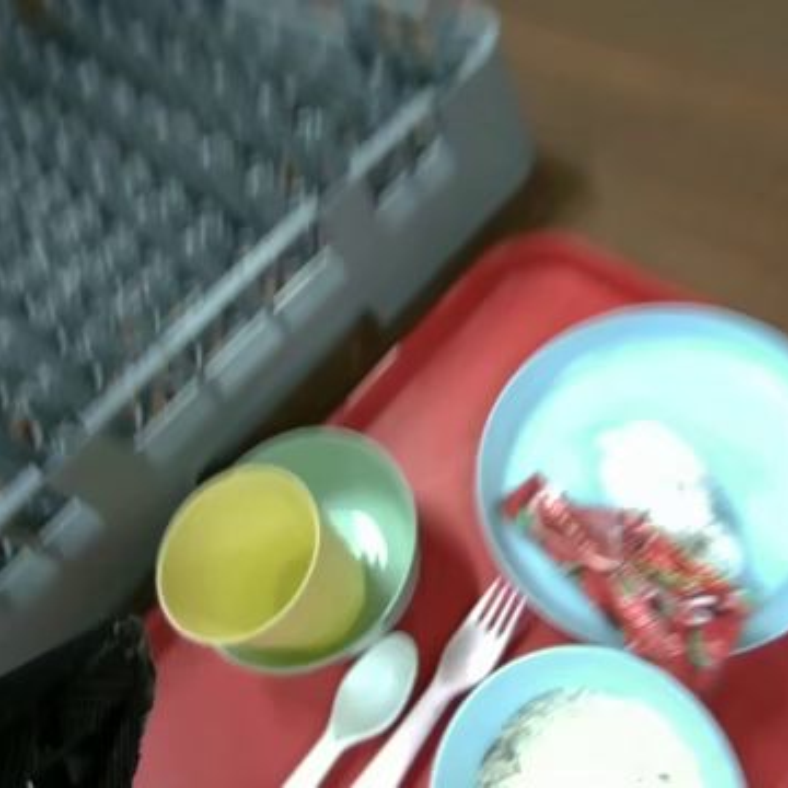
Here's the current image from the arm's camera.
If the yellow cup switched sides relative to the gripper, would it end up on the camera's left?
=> No.
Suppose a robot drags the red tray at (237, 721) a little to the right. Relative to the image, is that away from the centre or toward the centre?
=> Toward the centre.
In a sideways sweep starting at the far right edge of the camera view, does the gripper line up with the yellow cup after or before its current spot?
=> After.
